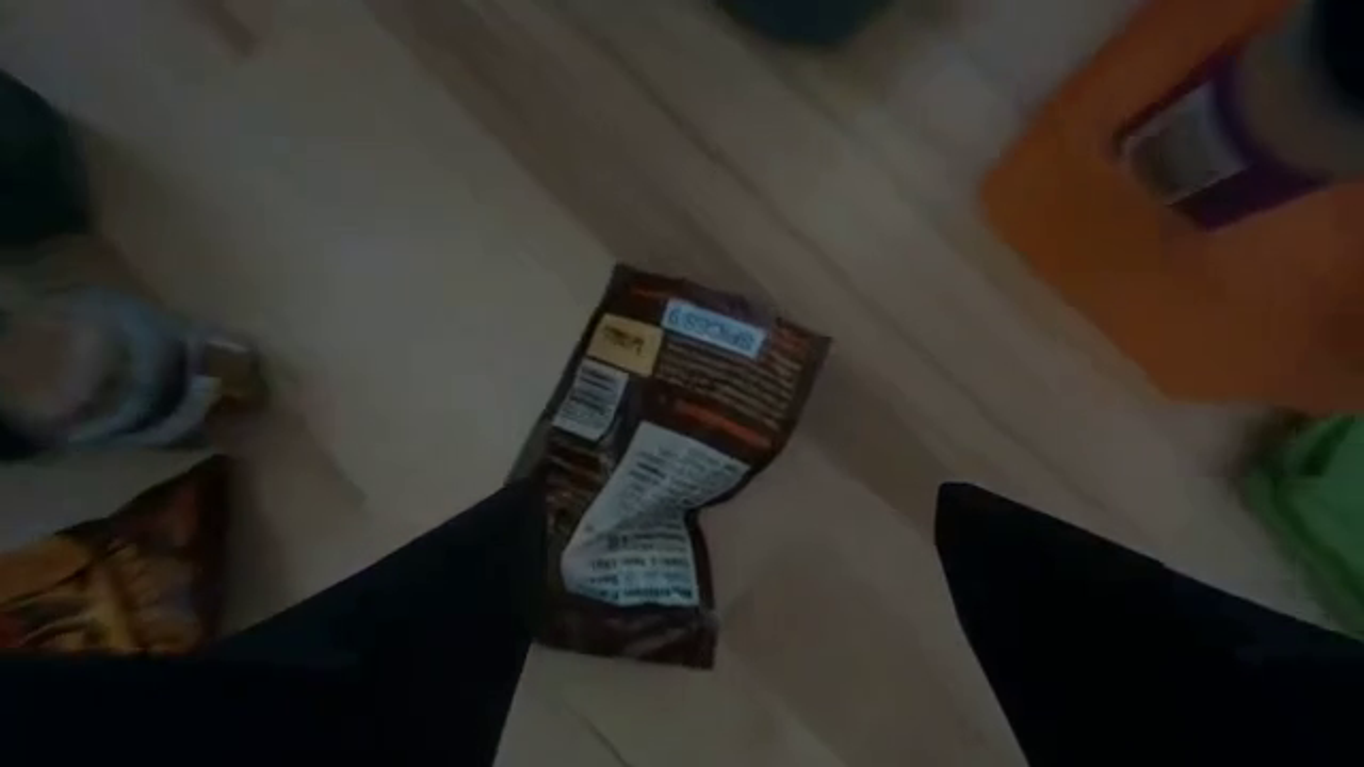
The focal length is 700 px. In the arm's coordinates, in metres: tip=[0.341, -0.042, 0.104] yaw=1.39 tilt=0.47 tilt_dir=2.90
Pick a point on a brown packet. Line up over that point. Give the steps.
Brown packet: pixel (648, 469)
Going straight down, the gripper lands at: (712, 487)
Offset right in the picture ≈ -0.019 m
Offset up in the picture ≈ 0.006 m
Picture right, in the arm's axes = (cos(yaw), sin(yaw)) = (cos(1.39), sin(1.39)) = (0.180, 0.984)
Picture up, in the arm's axes = (-sin(yaw), cos(yaw)) = (-0.984, 0.180)
Move = offset right * picture right + offset up * picture up = -0.019 * (0.180, 0.984) + 0.006 * (-0.984, 0.180) = (-0.009, -0.018) m
Target = tip + move = (0.341, -0.042) + (-0.009, -0.018) = (0.332, -0.060) m
Distance to move = sqrt((-0.009)^2 + (-0.018)^2) = 0.02012 m
Already lined up (within 0.02 m)? 0.02012 >= 0.02, so no
